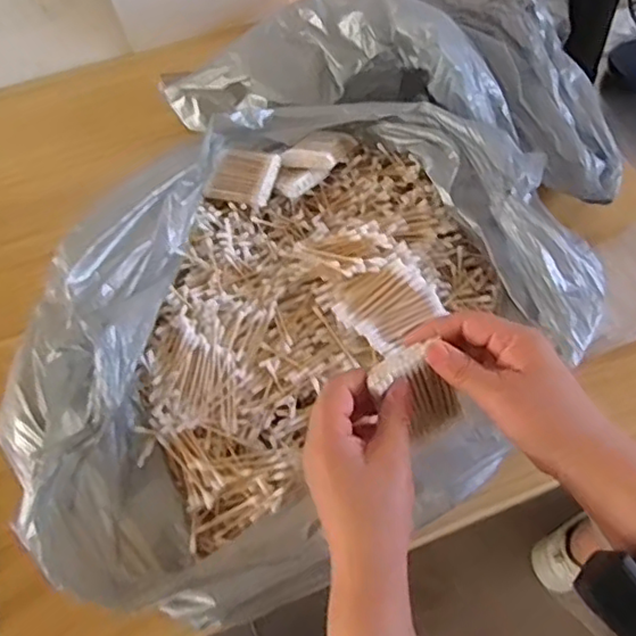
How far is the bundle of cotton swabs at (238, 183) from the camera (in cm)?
65.0
